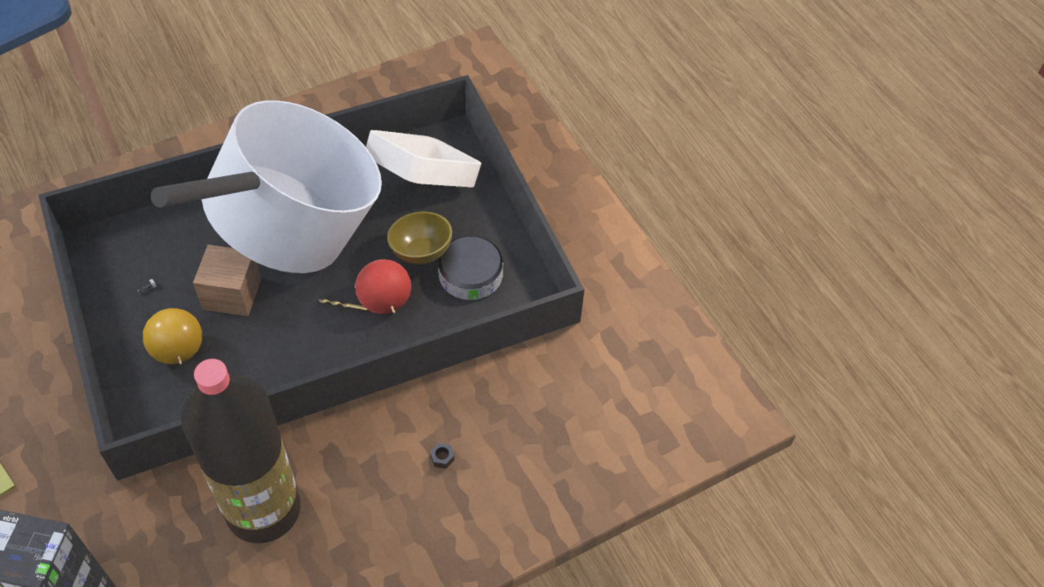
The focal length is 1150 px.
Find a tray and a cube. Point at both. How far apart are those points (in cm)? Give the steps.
Tray: pixel (422, 166), depth: about 148.7 cm
Cube: pixel (227, 281), depth: about 143.9 cm
Difference in the image plane: about 28.4 cm
Depth difference = 148.7 - 143.9 = 4.8 cm
Total distance = sqrt(difference in the image plane^2 + depth difference^2) = sqrt(28.4^2 + 4.8^2) = 28.8 cm
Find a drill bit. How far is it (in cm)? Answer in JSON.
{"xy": [344, 305], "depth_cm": 149.1}
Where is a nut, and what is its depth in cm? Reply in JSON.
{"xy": [440, 449], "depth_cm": 137.9}
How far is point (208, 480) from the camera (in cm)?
120.3
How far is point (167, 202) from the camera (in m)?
1.217
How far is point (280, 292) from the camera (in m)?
1.505
